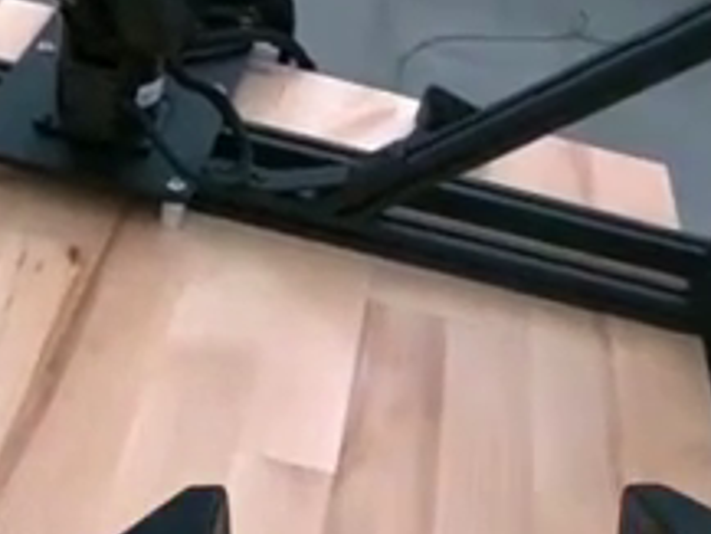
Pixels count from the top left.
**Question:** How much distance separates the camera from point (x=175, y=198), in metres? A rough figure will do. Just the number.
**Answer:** 0.57

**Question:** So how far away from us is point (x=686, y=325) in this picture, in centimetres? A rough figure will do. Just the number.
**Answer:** 61

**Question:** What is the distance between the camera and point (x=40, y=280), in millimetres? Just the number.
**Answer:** 523

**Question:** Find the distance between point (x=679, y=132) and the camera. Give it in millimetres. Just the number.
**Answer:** 2648

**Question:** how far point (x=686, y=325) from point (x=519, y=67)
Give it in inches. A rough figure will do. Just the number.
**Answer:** 90

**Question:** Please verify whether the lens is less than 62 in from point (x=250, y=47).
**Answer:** yes

